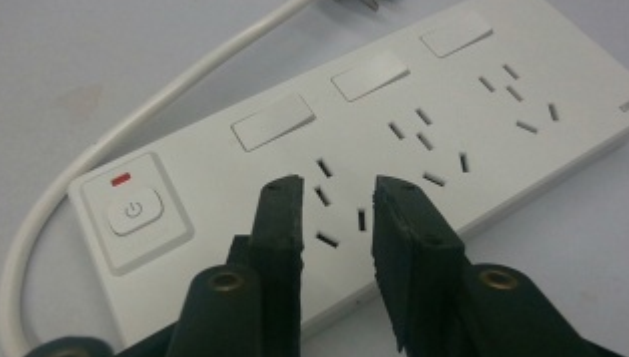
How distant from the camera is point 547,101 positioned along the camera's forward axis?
0.17m

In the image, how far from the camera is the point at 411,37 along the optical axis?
0.19 metres

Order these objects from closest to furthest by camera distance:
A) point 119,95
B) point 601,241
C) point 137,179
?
1. point 137,179
2. point 601,241
3. point 119,95

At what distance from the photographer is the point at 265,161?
157mm

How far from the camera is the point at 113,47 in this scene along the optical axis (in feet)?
0.70

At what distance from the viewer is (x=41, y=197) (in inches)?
6.71

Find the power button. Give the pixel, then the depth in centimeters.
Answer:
(135, 213), 14.5 centimeters

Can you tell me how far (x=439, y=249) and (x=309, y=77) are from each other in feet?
0.38

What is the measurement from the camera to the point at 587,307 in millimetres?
159

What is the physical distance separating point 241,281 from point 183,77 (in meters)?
0.13

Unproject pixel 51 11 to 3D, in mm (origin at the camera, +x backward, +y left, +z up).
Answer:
(-226, 140, 89)

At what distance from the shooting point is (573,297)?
0.528 ft

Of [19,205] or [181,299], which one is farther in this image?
[19,205]

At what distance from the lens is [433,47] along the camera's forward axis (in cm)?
18.3

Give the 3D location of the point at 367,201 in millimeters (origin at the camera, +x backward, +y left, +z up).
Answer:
(-150, -18, -8)

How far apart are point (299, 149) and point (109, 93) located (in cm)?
10.4

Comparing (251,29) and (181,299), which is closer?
(181,299)

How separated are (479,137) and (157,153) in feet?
0.39
